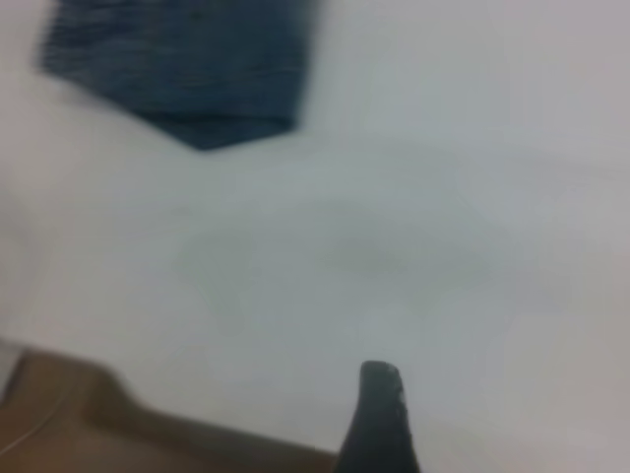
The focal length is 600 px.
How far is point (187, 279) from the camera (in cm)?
53.7
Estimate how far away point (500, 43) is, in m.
0.596
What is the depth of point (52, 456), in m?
0.488
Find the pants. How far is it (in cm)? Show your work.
Position in the image: (186, 70)
Opposite edges: (54, 74), (305, 74)
Size in pixels = 305 − 54 = 251 px
True size ≈ 26.5 cm
Depth = focal length × true size / size in pixels = 600 × 26.5 / 251 = 63.3 cm
